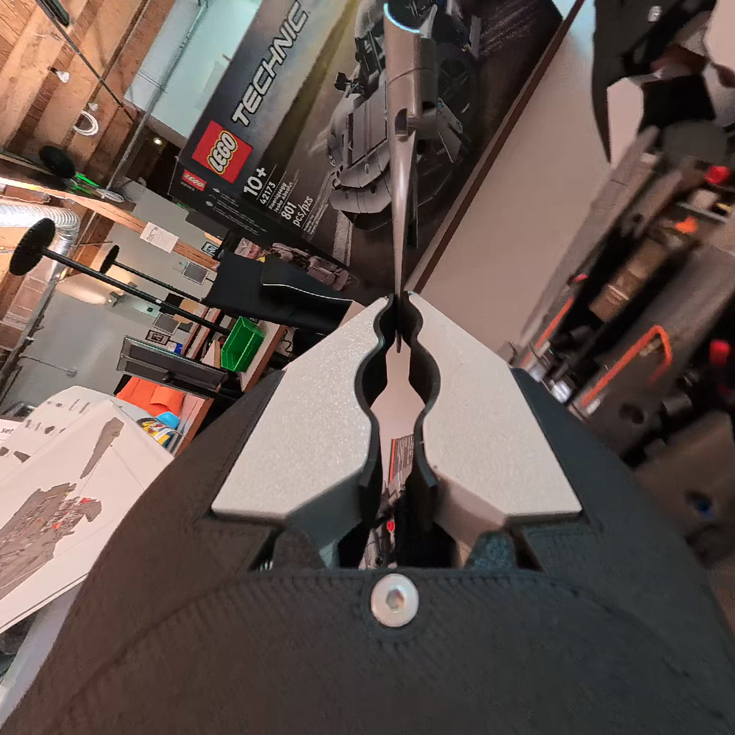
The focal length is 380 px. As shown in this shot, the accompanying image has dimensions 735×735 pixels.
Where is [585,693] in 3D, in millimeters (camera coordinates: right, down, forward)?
(24, 35, 43)

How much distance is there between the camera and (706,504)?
123mm

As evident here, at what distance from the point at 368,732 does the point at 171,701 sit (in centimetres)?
2.1

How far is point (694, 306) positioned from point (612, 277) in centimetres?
3.1

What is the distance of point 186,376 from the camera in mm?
1363

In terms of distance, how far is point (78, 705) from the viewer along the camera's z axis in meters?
0.047

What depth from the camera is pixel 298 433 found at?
0.081 meters

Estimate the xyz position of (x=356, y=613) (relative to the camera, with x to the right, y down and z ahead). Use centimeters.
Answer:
(-0.1, 3.1, 5.1)

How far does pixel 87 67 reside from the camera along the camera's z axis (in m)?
4.844

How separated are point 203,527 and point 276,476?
0.013 metres

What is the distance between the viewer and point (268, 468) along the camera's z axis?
0.245 feet

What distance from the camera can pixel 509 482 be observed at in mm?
68

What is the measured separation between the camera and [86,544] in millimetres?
383

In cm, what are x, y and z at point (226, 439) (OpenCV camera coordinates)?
(-2.8, 1.4, 8.1)

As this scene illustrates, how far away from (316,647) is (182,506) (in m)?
0.034

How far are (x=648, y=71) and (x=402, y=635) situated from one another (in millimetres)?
265

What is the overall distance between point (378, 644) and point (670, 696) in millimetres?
32

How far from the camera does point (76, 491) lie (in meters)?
0.435
